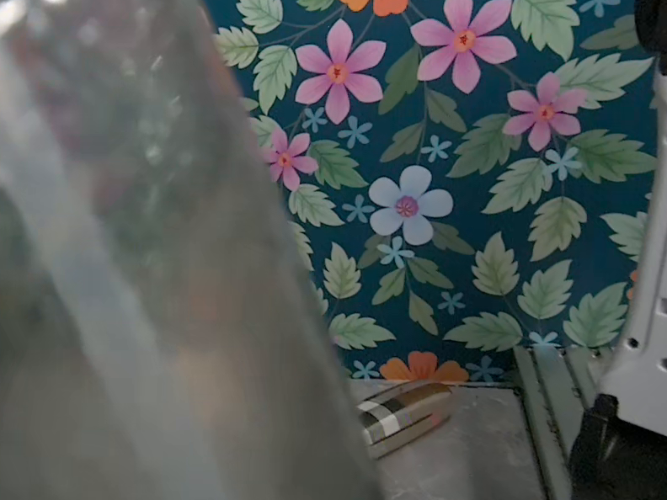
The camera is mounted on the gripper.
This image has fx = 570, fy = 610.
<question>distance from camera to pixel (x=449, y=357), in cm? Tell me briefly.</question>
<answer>It's 75.9 cm away.</answer>
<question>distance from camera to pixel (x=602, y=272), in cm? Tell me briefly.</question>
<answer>It's 71.6 cm away.</answer>
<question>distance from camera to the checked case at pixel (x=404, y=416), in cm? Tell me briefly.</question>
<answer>It's 59.3 cm away.</answer>
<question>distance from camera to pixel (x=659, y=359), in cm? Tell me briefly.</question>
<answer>It's 38.4 cm away.</answer>
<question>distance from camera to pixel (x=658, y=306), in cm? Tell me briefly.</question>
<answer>It's 38.3 cm away.</answer>
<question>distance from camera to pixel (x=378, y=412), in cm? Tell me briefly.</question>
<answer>It's 58.6 cm away.</answer>
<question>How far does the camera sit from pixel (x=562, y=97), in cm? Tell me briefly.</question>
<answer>Maybe 65.1 cm.</answer>
